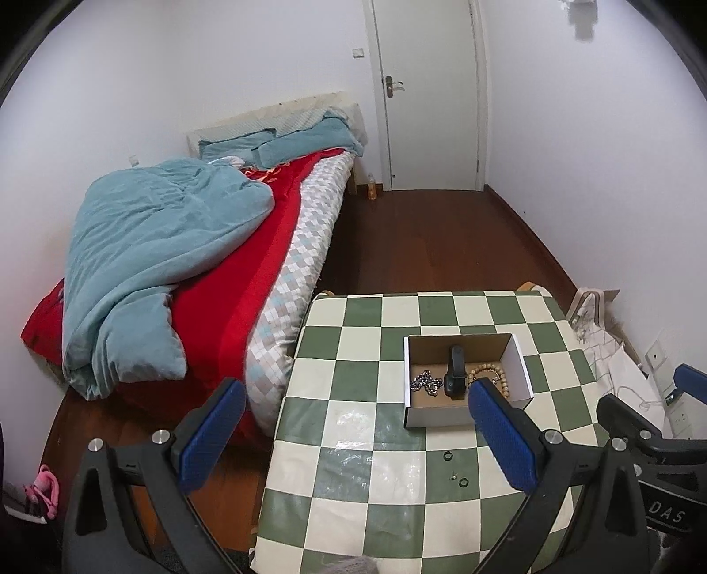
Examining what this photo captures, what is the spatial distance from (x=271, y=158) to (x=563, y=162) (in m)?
1.805

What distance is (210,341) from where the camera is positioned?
0.453 m

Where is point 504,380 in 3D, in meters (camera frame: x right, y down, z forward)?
(0.243, 0.133, 0.380)

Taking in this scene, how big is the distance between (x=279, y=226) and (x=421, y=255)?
2.957 ft

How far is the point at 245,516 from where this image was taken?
1.877ft

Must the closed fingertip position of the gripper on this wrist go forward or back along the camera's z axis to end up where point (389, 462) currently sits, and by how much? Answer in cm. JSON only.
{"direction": "forward", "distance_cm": 19.1}

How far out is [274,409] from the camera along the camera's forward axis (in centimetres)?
46.6

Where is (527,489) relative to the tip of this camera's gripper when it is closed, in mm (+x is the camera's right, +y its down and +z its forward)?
(50, 20, -78)

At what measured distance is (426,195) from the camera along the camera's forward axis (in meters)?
2.135

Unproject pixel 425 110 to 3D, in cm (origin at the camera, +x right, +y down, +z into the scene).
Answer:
(55.7, -151.8, 173.2)

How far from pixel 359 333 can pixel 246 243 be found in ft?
1.466

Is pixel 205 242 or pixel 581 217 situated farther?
pixel 581 217

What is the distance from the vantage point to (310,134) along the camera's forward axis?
1695mm

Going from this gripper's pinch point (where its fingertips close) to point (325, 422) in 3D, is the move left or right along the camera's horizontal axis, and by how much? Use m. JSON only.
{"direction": "left", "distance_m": 0.046}

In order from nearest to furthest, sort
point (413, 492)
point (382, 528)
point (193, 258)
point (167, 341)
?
1. point (382, 528)
2. point (413, 492)
3. point (167, 341)
4. point (193, 258)

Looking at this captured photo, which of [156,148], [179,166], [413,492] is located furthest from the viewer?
[156,148]

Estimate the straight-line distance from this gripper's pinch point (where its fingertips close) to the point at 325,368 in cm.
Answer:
34.0

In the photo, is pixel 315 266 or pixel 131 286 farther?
pixel 315 266

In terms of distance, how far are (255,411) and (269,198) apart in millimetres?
704

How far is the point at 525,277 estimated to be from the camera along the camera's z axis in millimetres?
1246

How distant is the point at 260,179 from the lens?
142.2 centimetres

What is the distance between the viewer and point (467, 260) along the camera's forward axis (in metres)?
1.394

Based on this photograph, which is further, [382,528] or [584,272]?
[584,272]

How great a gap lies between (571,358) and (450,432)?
291mm

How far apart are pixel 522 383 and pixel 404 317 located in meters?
0.262

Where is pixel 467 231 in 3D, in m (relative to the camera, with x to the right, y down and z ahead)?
(0.730, -0.445, 1.631)

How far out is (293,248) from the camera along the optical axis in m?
0.738
